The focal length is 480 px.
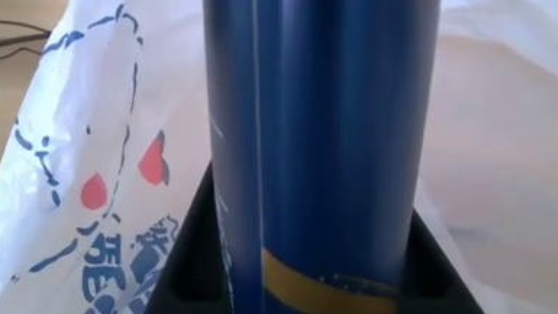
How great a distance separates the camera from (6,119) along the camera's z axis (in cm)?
39.8

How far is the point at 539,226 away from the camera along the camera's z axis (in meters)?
0.208

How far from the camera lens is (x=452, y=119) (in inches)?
9.71

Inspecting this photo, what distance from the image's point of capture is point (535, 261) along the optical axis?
0.201 metres

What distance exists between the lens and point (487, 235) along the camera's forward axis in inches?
8.54

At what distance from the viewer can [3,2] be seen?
2.023ft

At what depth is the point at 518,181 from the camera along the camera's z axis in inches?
8.83
